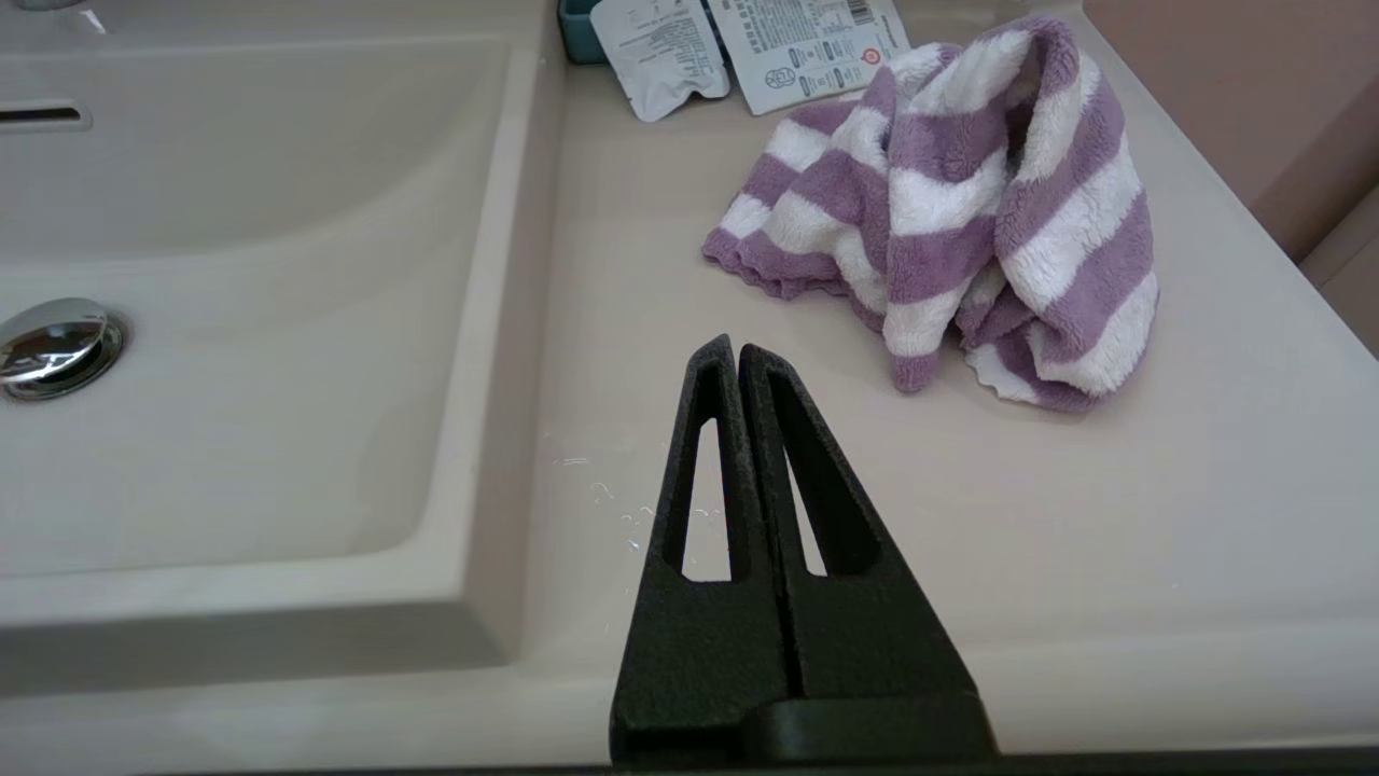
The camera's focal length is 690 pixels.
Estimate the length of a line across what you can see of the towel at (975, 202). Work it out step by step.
True span ≈ 17.6 cm
Edge pixels: (829, 102), (1152, 323)
Span in the image = sqrt((1152 - 829)^2 + (323 - 102)^2) = 391 px
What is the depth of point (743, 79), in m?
0.416
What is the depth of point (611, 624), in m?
0.251
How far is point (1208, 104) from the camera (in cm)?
56.6
